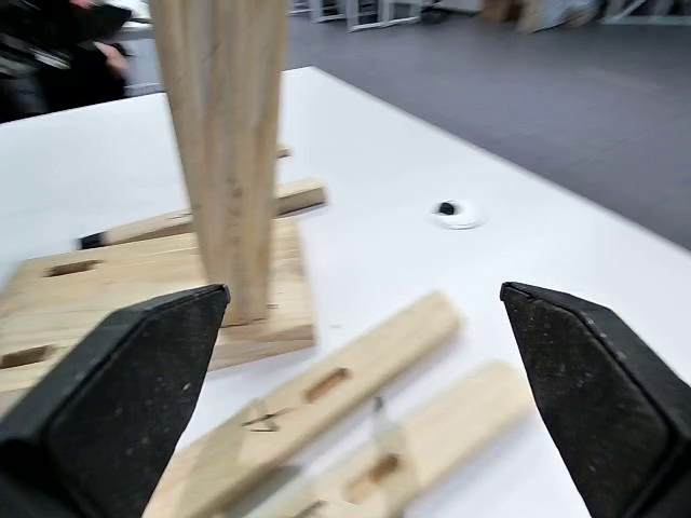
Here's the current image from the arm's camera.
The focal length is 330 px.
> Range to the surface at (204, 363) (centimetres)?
Around 8.8 centimetres
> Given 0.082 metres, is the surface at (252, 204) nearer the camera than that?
No
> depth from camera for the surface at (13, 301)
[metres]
Around 0.250 metres
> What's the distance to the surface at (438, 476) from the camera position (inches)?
Around 6.5 inches
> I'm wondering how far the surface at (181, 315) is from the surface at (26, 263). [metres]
Around 0.323 metres
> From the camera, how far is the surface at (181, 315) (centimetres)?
Around 7.8 centimetres
